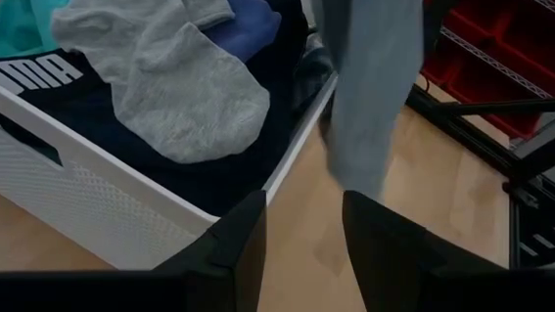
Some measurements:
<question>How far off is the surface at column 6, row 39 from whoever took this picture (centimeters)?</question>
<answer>Approximately 28.0 cm.</answer>
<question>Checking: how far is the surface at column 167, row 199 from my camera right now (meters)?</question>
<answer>Looks like 0.148 m.</answer>
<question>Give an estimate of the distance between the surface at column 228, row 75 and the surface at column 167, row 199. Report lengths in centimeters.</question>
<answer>The distance is about 10.7 cm.</answer>
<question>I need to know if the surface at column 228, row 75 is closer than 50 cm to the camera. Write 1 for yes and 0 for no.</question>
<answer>1</answer>
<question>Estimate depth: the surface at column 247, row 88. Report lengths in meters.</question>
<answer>0.226 m or so.</answer>
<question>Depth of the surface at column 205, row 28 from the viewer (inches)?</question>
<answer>9.3 in from the camera.</answer>
